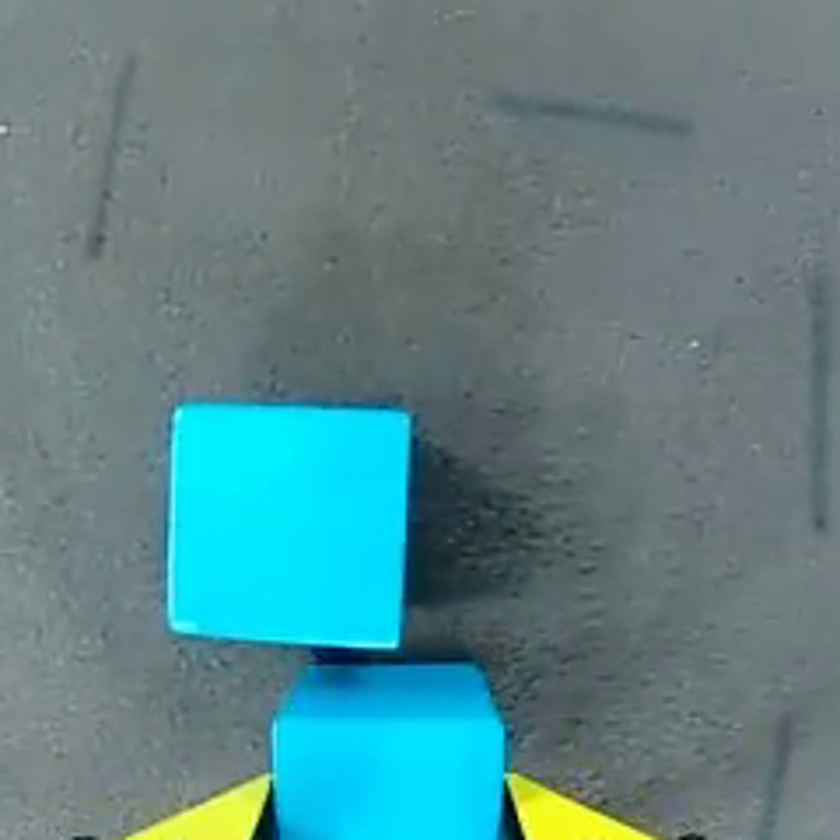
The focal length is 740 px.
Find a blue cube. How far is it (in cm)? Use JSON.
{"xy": [288, 505], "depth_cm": 8.9}
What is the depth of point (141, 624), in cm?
12.0
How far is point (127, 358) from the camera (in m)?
0.118
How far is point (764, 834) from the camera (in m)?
0.122
